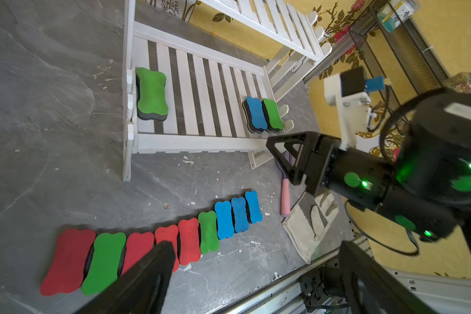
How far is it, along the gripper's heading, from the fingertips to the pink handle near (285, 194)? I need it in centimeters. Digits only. 33.9
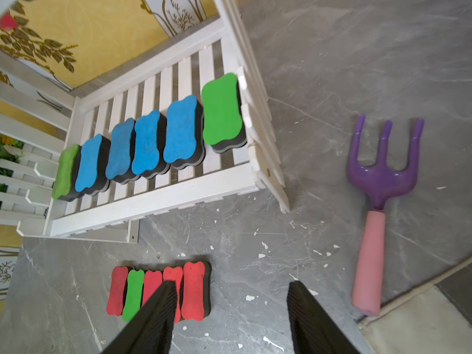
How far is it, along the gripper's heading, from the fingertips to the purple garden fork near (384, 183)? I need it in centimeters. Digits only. 15.3
